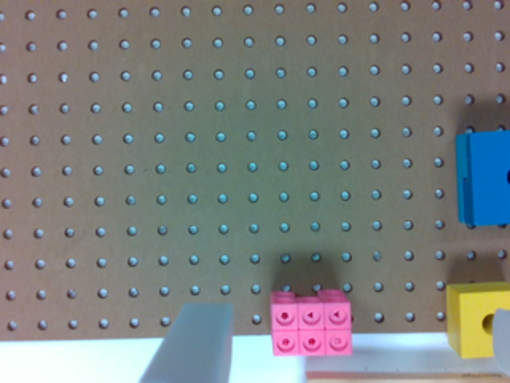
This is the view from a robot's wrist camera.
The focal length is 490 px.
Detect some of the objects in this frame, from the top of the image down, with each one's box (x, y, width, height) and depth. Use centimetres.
- blue block: [456, 131, 54, 94], 37.1 cm
- yellow block: [446, 282, 64, 75], 37.7 cm
- pink toy block: [317, 290, 35, 40], 36.5 cm
- pink toy block: [271, 292, 27, 40], 36.6 cm
- pink toy block: [296, 297, 29, 33], 36.6 cm
- pink toy block: [298, 329, 27, 27], 37.1 cm
- pink toy block: [325, 330, 27, 26], 36.8 cm
- pink toy block: [273, 330, 27, 26], 37.1 cm

